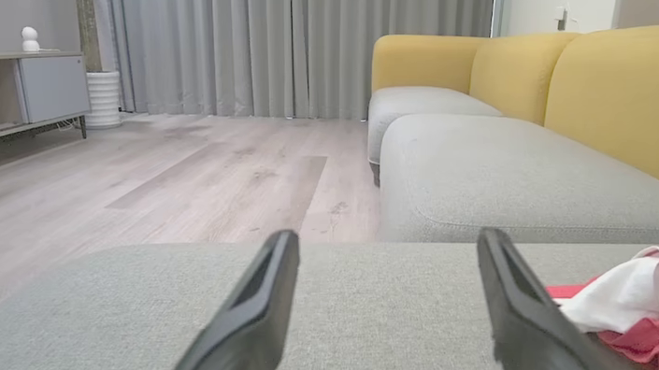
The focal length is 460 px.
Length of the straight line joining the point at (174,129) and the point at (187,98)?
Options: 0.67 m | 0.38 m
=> 0.67 m
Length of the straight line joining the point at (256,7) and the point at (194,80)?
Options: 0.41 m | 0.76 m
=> 0.76 m
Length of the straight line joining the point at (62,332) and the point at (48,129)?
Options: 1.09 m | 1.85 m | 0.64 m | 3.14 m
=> 3.14 m
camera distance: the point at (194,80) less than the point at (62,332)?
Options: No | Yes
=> No
